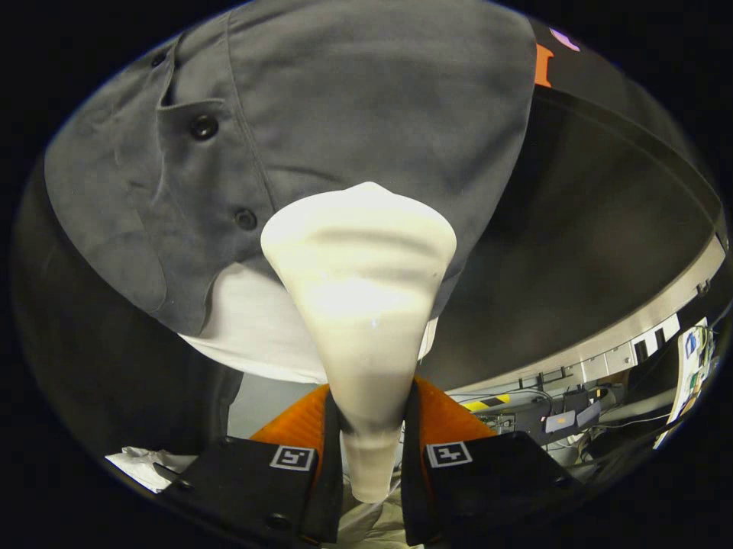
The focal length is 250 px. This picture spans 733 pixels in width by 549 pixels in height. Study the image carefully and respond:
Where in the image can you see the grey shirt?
[335,116]

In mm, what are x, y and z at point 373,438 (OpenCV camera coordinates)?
(3, 94, 99)

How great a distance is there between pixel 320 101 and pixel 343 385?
0.519 feet

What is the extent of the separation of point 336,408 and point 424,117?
174mm

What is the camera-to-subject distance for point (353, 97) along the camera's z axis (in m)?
0.090

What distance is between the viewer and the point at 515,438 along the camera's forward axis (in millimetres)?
57

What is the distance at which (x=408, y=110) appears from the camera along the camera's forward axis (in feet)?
0.322

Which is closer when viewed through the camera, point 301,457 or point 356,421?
point 301,457

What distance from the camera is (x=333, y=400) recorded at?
0.113m

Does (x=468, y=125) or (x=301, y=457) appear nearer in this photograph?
(x=301, y=457)

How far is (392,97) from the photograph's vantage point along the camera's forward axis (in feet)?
0.300

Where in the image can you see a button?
(244,218)

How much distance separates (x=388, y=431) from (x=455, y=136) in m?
0.182

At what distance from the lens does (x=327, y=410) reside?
101mm

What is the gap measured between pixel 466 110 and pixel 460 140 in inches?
0.87

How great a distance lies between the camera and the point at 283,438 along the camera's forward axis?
7.3 cm

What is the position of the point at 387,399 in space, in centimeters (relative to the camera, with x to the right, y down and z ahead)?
(1.0, 6.8, 10.4)

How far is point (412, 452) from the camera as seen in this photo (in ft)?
0.214

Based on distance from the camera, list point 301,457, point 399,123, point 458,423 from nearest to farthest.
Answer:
point 301,457 < point 458,423 < point 399,123
